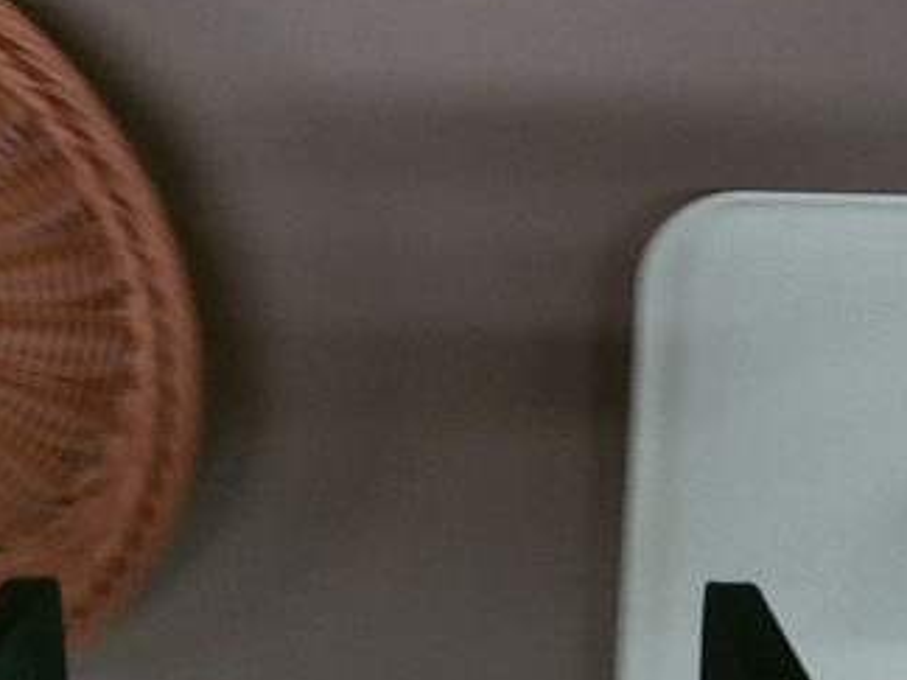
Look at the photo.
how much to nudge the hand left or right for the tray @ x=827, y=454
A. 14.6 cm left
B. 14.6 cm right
B

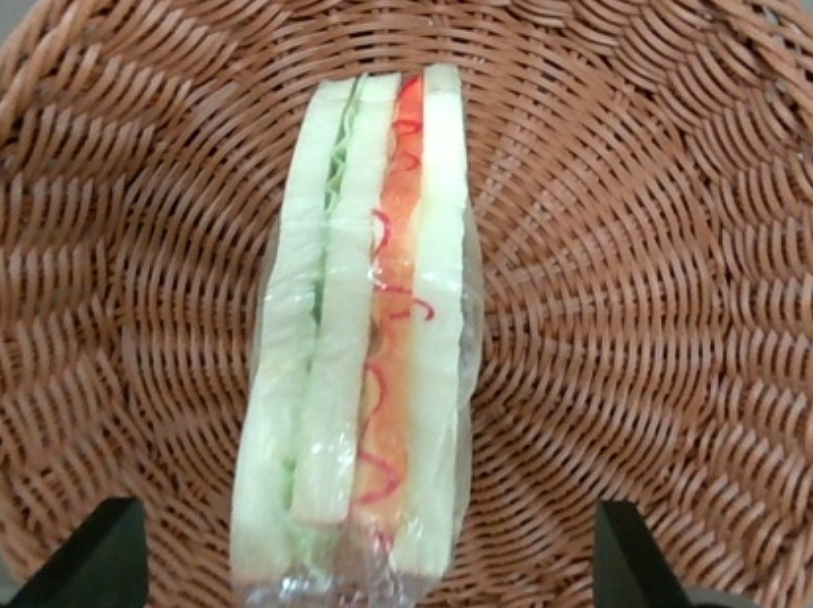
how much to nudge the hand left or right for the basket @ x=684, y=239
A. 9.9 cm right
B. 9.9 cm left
A

